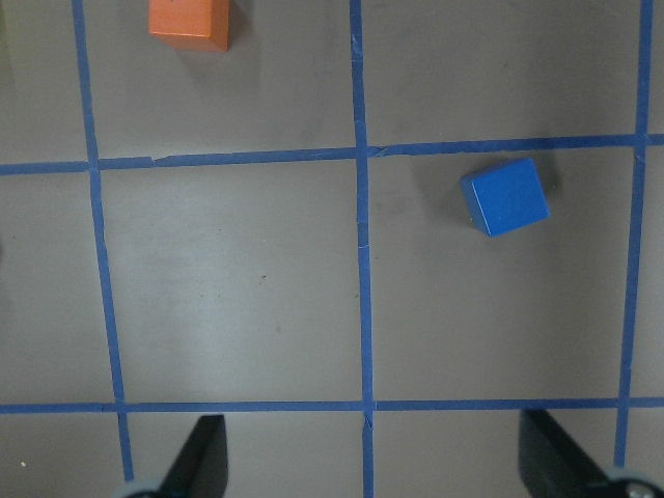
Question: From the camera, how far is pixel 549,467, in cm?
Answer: Depth: 12.4 centimetres.

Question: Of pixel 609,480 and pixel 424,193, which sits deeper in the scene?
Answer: Pixel 424,193, it's more distant.

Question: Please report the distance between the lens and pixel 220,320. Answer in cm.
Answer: Looks like 45.8 centimetres.

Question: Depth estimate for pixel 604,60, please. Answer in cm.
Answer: Pixel 604,60 sits about 39.9 centimetres away.

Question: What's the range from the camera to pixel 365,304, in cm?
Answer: Depth: 44.7 centimetres.

